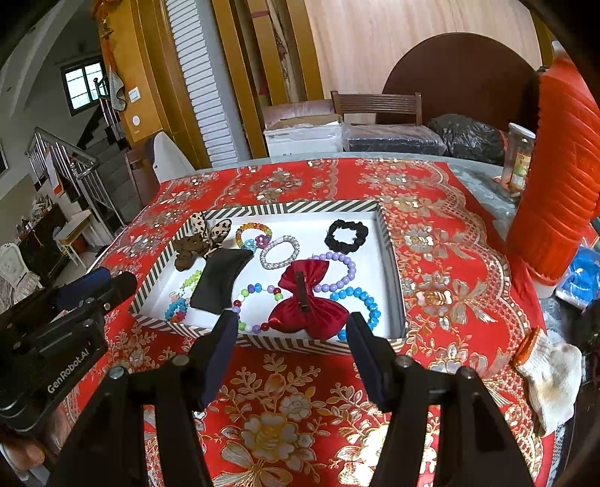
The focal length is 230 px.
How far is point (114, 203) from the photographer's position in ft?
6.317

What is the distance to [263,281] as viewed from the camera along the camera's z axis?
0.297 m

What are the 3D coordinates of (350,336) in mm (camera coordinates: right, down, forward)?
(31, 40, 108)

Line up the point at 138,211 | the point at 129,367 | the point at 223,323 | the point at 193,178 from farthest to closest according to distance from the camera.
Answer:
the point at 138,211, the point at 193,178, the point at 129,367, the point at 223,323

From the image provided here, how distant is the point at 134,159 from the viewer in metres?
1.097

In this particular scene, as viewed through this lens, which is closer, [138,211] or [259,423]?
[259,423]

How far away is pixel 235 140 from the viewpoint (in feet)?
3.746

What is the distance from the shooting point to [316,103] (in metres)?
0.852

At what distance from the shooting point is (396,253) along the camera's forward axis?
0.292 meters

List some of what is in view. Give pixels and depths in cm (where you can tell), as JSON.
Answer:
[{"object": "tall orange bottle", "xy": [558, 168]}, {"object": "red velvet bow", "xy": [305, 296], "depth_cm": 23.9}, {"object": "table", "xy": [442, 240], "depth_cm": 29.2}, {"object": "silver bracelet", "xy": [280, 251]}, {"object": "black scrunchie", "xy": [345, 234], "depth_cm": 33.4}]

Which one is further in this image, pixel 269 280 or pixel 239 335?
pixel 269 280

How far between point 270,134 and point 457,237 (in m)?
0.636

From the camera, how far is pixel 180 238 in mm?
367

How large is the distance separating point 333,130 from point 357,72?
22.57 inches

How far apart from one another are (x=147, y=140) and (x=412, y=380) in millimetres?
1455

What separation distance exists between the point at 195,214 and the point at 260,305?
0.732ft

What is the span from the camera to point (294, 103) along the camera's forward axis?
0.879 meters

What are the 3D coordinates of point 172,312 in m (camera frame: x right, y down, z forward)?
(-0.158, 0.075, 0.274)
